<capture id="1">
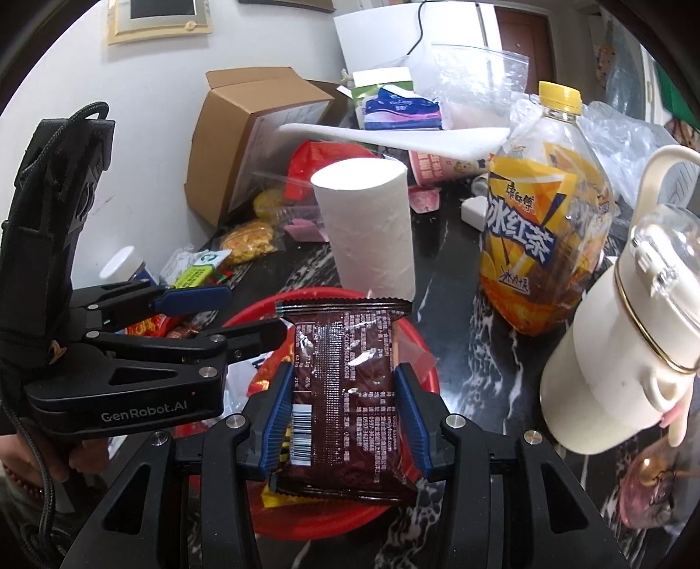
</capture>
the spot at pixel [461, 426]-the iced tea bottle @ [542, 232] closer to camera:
The spot at pixel [461, 426]
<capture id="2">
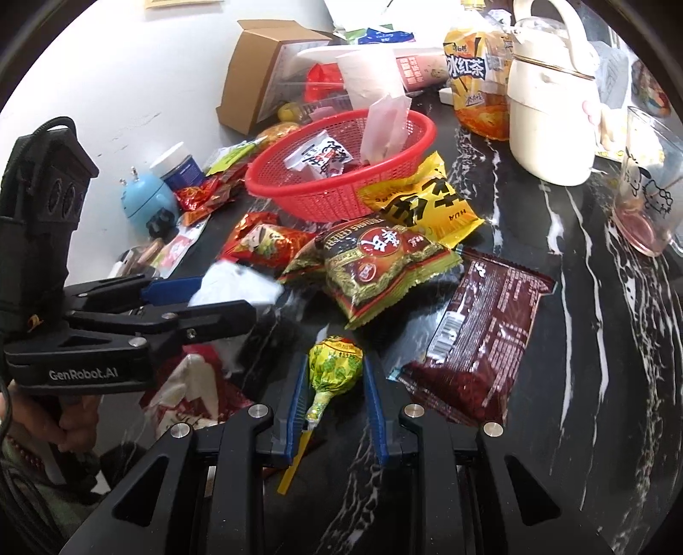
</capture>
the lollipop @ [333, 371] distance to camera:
10.8 cm
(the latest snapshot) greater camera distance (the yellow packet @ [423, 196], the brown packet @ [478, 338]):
The yellow packet
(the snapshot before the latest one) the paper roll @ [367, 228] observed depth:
18.6 cm
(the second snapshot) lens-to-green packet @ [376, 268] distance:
12.4 cm
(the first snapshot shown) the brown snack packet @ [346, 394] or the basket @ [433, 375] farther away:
The basket
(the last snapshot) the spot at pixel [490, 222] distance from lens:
17.5 cm
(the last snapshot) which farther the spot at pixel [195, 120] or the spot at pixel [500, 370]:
The spot at pixel [195, 120]
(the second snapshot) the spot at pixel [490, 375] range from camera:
9.7 cm
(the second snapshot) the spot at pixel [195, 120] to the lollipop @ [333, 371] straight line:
57.2 cm
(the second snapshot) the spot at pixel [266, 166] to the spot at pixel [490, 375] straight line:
26.2 cm
